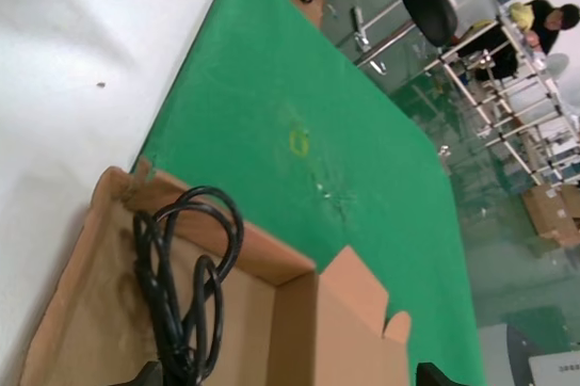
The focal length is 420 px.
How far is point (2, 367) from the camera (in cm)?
24.7
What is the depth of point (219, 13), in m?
0.540
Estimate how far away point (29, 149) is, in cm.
31.1
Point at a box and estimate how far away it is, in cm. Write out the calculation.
Position in the image: (551, 220)
Endpoints: (535, 186), (565, 245)
Apparent size = sqrt((565 - 535)**2 + (245 - 186)**2) = 66 px
True size ~ 72.6 cm
Distance = focal length * true size / apparent size = 420 * 72.6 / 66 = 462.0 cm
